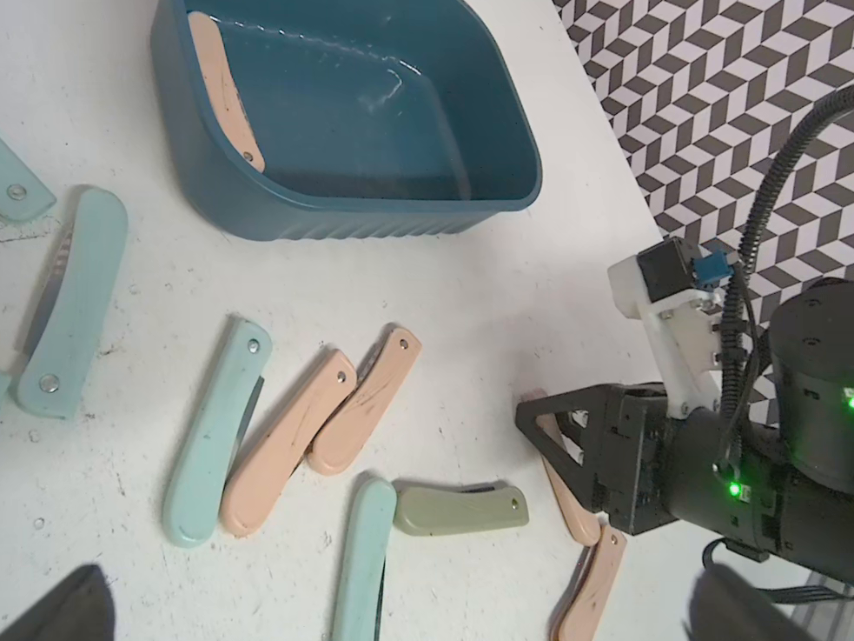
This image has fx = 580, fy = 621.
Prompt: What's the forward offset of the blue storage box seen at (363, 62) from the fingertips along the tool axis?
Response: 39 centimeters

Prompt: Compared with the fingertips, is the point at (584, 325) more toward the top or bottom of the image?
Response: top

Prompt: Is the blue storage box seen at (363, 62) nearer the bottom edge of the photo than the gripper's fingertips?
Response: no

